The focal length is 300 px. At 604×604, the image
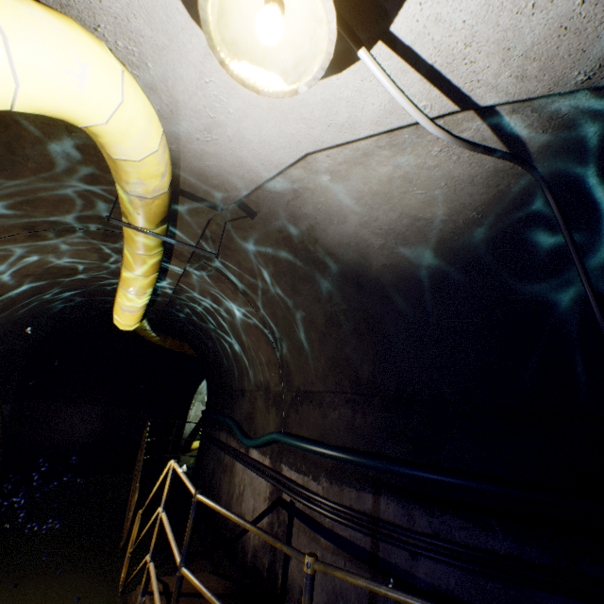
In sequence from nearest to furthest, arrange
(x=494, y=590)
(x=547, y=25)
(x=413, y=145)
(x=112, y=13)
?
(x=547, y=25)
(x=112, y=13)
(x=413, y=145)
(x=494, y=590)

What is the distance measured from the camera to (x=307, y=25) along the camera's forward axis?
1145mm

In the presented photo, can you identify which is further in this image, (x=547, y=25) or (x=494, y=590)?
(x=494, y=590)

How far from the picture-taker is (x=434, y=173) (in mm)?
2195

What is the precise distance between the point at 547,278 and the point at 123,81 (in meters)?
3.10

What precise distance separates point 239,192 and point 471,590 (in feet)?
12.2

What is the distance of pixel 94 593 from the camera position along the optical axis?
4.60 m

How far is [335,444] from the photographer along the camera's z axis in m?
3.30

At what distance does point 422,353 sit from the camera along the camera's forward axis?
2.82 metres

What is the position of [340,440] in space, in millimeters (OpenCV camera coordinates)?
(414, 1499, 3273)

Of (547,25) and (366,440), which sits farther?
(366,440)

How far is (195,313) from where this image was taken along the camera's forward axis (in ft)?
21.4

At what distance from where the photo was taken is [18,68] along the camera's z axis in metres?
1.15

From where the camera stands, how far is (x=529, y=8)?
131 centimetres

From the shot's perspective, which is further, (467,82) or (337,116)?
(337,116)

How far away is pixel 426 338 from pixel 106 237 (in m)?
4.10

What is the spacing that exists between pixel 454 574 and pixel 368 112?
3.44 m

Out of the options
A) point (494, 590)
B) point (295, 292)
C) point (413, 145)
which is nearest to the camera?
point (413, 145)

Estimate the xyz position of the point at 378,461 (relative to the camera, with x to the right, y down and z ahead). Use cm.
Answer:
(72, 149, 281)

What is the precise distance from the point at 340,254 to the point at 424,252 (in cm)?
77

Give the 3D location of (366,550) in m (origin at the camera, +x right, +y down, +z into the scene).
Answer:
(0.59, 2.28, 2.77)

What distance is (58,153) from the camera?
252 centimetres

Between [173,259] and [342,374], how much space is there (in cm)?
279
